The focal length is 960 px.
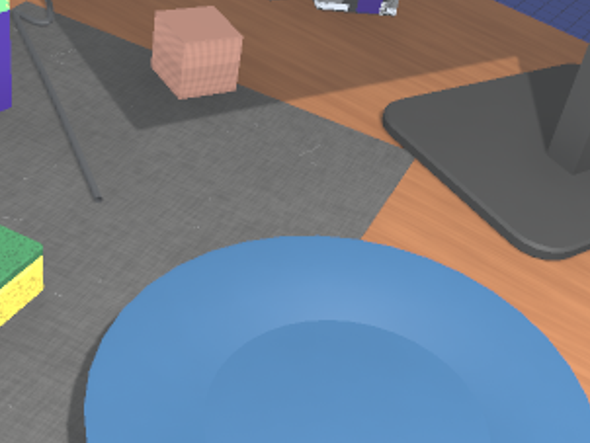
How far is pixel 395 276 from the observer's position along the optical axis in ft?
1.63

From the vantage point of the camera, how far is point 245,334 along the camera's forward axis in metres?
0.46

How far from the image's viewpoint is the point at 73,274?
0.48 metres

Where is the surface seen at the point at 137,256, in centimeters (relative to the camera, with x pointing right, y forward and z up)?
(-7.8, 49.9, -1.8)

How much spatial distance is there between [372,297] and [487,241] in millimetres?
105

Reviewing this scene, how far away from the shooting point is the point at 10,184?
529 mm

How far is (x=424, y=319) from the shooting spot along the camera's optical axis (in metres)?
0.48

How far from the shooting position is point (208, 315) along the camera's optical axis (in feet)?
1.50

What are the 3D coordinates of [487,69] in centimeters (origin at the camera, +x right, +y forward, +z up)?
(14.7, 72.8, 11.7)

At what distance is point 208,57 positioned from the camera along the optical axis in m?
0.61

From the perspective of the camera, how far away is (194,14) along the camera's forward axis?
62.6cm

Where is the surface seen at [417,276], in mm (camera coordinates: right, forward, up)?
(63, 497, -28)

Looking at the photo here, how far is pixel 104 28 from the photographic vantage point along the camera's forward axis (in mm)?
675
